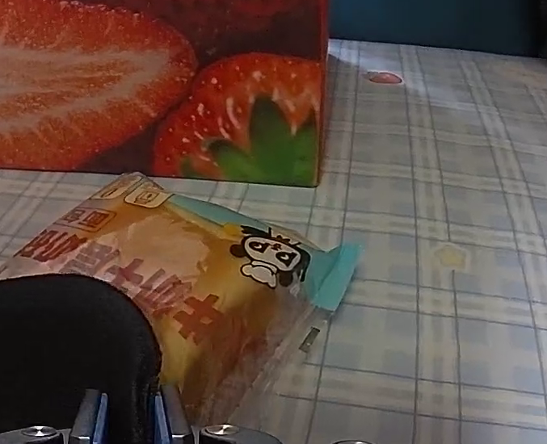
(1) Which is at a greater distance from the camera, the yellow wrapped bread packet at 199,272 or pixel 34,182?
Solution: Pixel 34,182.
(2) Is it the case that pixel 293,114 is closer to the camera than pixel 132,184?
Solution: No.
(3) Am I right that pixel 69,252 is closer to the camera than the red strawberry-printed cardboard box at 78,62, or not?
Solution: Yes.
